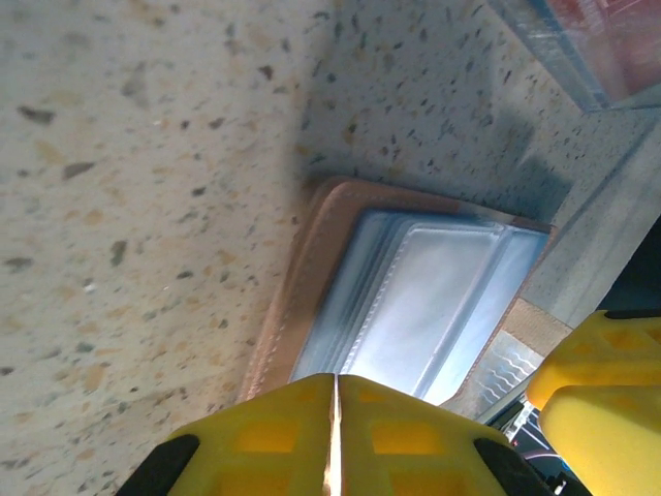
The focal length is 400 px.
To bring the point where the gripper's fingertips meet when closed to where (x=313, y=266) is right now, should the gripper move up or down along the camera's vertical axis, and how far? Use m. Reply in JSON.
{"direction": "up", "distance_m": 0.030}

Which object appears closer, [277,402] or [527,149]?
[277,402]

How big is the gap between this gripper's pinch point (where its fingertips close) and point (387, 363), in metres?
0.030

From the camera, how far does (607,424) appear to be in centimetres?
9.4

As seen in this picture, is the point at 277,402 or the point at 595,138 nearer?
the point at 277,402

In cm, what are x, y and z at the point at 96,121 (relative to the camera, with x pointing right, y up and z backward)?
(-2.9, 1.6, -5.0)

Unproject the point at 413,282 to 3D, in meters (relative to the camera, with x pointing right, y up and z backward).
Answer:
(0.021, -0.009, -0.104)

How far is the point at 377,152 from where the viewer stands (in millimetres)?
88

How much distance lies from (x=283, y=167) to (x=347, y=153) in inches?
0.62

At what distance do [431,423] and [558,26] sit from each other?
0.099 m

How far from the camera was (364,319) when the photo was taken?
0.316ft

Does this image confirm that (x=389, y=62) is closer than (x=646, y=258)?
Yes

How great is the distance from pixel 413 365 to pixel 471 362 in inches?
3.10

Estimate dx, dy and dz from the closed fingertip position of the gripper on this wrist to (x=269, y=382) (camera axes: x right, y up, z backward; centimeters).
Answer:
(-1.6, 0.2, -0.3)

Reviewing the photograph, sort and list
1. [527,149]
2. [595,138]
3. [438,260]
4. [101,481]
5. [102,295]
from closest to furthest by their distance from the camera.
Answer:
1. [102,295]
2. [101,481]
3. [438,260]
4. [527,149]
5. [595,138]

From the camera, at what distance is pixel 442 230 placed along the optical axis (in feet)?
0.330

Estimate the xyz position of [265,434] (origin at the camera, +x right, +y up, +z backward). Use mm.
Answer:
(-11, -33, -70)

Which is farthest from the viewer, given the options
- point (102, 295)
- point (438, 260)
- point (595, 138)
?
point (595, 138)

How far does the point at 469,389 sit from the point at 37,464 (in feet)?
0.857

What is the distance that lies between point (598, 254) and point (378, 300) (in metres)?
0.345

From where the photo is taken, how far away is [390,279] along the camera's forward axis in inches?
3.72

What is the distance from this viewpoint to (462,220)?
0.112 m

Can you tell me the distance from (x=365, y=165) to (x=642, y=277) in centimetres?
68.2

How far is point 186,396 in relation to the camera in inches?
3.43

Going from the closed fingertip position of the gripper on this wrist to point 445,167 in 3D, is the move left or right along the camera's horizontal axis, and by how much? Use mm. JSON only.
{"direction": "right", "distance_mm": 30}

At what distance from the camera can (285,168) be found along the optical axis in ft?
0.243

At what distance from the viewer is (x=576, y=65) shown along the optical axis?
0.119 m
